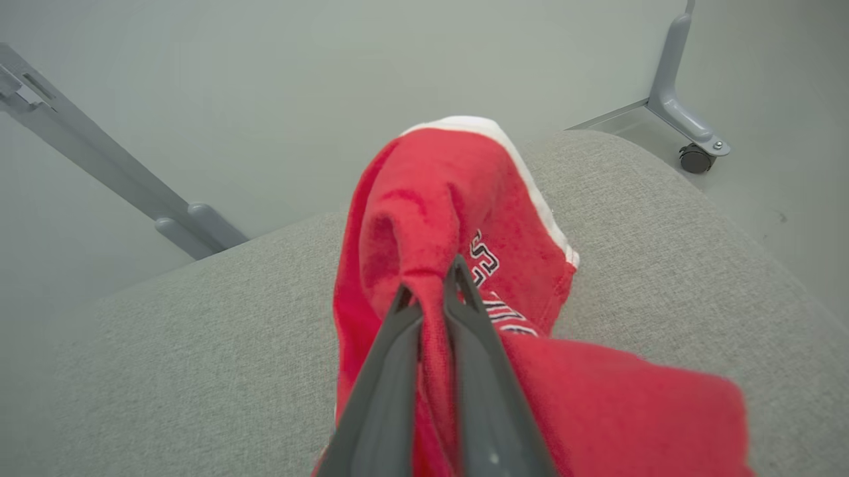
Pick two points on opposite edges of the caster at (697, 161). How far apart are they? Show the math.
Physical size ≈ 7.7 cm
Edges: (679, 150), (709, 169)
Size in the image = √((709 − 679)² + (169 − 150)²) = 36 px
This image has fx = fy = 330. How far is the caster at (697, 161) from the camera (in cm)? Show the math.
Distance = focal length × physical size / size in the image = 330 × 7.7 / 36 = 70.6 cm
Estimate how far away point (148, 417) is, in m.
0.21
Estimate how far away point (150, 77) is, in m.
0.43
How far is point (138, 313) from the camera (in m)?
0.28
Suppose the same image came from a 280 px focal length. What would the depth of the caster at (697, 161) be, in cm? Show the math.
Distance = focal length × physical size / size in the image = 280 × 7.7 / 36 = 59.9 cm
